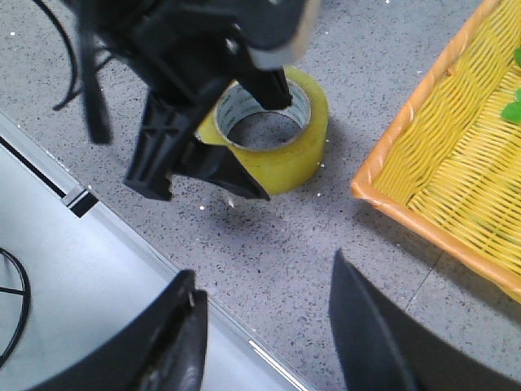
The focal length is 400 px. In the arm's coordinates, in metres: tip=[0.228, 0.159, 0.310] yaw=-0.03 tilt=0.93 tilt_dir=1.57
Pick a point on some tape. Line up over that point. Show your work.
Tape: pixel (282, 169)
Spot straight below the gripper: (282, 384)
Error right in the image ~ 0.009 m
Error up in the image ~ 0.146 m
Image right, in the arm's axes = (cos(yaw), sin(yaw)) = (cos(-0.03), sin(-0.03)) = (1.000, -0.030)
Image up, in the arm's axes = (-sin(yaw), cos(yaw)) = (0.030, 1.000)
Move = error right * image right + error up * image up = 0.009 * (1.000, -0.030) + 0.146 * (0.030, 1.000) = (0.013, 0.146) m
Target = tip + move = (0.228, 0.159) + (0.013, 0.146) = (0.241, 0.305) m
Distance to move = sqrt(0.013**2 + 0.146**2) = 0.147 m
Lined up before the move (within 0.02 m)? 0.147 >= 0.02, so no
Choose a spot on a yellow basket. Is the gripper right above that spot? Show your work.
Yellow basket: pixel (442, 171)
Spot straight below the gripper: (282, 384)
Error right in the image ~ 0.141 m
Error up in the image ~ 0.154 m
Image right, in the arm's axes = (cos(yaw), sin(yaw)) = (cos(-0.03), sin(-0.03)) = (1.000, -0.030)
Image up, in the arm's axes = (-sin(yaw), cos(yaw)) = (0.030, 1.000)
Move = error right * image right + error up * image up = 0.141 * (1.000, -0.030) + 0.154 * (0.030, 1.000) = (0.146, 0.150) m
Target = tip + move = (0.228, 0.159) + (0.146, 0.150) = (0.374, 0.309) m
Distance to move = sqrt(0.146**2 + 0.150**2) = 0.209 m
Lined up (within 0.02 m)? 0.209 >= 0.02, so no
